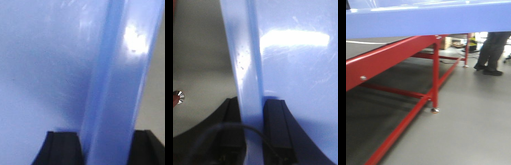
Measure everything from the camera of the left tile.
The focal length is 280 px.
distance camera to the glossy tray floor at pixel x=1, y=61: 14.4 cm
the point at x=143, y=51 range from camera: 9.5 cm
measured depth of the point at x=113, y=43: 11.3 cm
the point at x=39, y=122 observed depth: 14.8 cm
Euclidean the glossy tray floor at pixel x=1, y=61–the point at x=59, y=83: 3.2 cm
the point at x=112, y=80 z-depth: 9.8 cm
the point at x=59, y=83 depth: 14.3 cm
